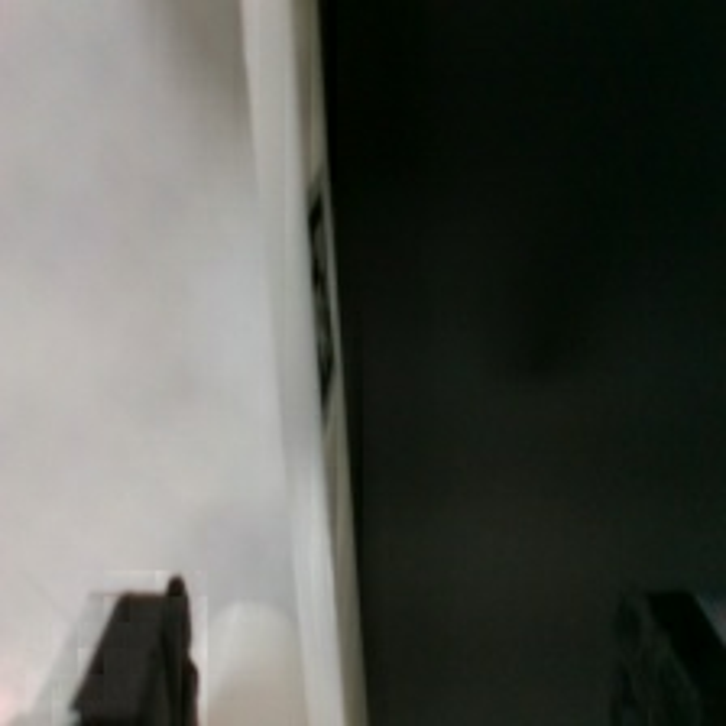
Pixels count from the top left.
Tell me how far into the scene the surface at (251, 487) sits, measured from the camera. Answer: 11.2 cm
What distance separates the surface at (682, 413) from the surface at (21, 53)? Answer: 13.9 cm
need distance the surface at (215, 533) to the surface at (581, 296) Answer: 8.4 cm
Camera-to-surface at (403, 516) range? Answer: 11.7 cm
Work out how far the surface at (682, 413) is from the camera's viewpoint. Answer: 11.2 cm
How far from the surface at (403, 516) is the surface at (69, 30)? Answer: 8.6 cm
Depth estimate for the surface at (69, 30), please. Answer: 9.3 cm
